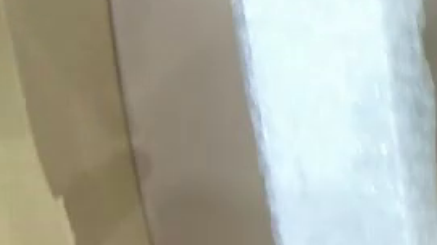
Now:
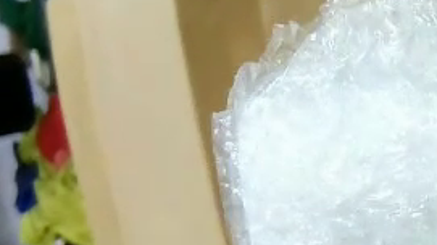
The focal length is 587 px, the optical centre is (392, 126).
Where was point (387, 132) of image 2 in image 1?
moved
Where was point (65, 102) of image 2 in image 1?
out of view
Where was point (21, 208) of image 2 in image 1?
out of view
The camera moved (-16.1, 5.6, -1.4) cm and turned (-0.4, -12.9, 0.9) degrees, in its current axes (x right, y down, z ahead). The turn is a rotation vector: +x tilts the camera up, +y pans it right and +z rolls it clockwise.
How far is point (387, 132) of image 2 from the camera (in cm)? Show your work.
In image 1: it moved, so can't triangulate
Depth by eye ≈ 10.0 cm
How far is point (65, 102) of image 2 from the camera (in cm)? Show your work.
In image 1: out of view, so can't triangulate
Depth by eye ≈ 41.0 cm
